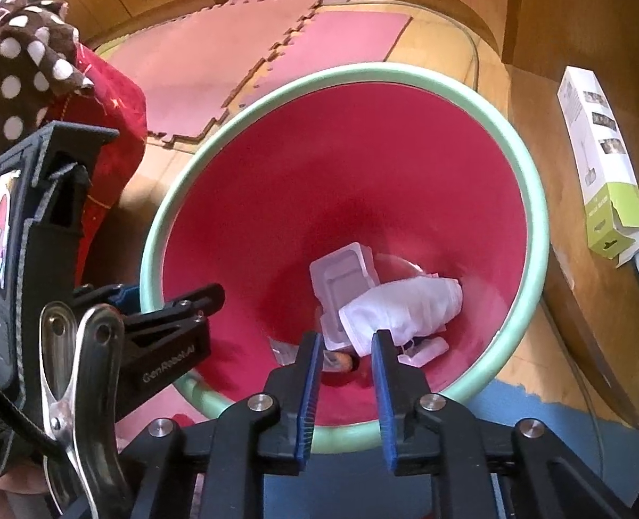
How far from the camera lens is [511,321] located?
128 millimetres

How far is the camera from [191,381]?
0.498 ft

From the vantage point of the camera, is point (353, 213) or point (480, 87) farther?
point (480, 87)

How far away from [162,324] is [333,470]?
31.6 centimetres

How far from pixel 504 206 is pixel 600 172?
0.484ft

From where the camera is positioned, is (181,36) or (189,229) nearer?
(189,229)

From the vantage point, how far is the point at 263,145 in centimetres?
25.7

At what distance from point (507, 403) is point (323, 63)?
0.674 m

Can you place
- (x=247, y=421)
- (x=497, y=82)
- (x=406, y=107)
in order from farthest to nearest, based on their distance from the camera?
(x=497, y=82), (x=406, y=107), (x=247, y=421)

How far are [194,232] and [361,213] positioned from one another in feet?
0.618

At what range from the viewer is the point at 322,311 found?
15.35 inches

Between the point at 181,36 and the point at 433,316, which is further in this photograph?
the point at 181,36

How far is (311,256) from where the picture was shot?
1.292ft

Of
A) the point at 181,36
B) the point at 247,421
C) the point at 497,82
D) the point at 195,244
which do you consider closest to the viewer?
the point at 247,421

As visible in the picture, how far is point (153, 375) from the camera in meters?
0.114

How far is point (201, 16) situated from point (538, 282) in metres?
1.293

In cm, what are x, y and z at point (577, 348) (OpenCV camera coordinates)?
(29.3, 10.5, 28.0)

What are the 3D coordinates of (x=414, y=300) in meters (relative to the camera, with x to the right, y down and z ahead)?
(0.097, 0.042, 0.324)

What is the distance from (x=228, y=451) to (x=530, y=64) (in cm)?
48.8

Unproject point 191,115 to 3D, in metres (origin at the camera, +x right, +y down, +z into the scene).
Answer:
(-0.292, -0.316, 0.643)

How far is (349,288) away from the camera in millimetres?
384

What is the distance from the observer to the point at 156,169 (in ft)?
2.054

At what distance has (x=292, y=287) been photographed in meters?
0.380
